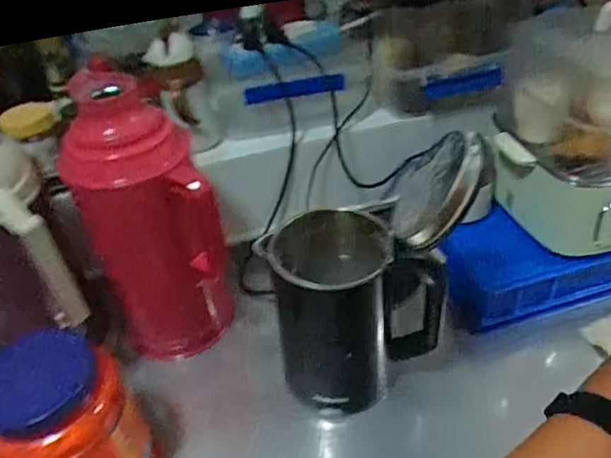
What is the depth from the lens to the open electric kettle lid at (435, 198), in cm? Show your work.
Edge pixels: (483, 138), (396, 239)
True span parallel to the image plane ≈ 13.1 cm
Span in pixels = √((483 - 396)² + (239 - 138)²) = 133 px
Focal length ≈ 520 px
Depth = focal length × true span / span in pixels = 520 × 13.1 / 133 = 51.2 cm
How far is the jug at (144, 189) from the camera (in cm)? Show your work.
Edge pixels: (85, 67), (208, 348)
True span parallel to the image plane ≈ 39.0 cm
Span in pixels = √((208 - 85)² + (348 - 67)²) = 307 px
Depth = focal length × true span / span in pixels = 520 × 39.0 / 307 = 66.1 cm
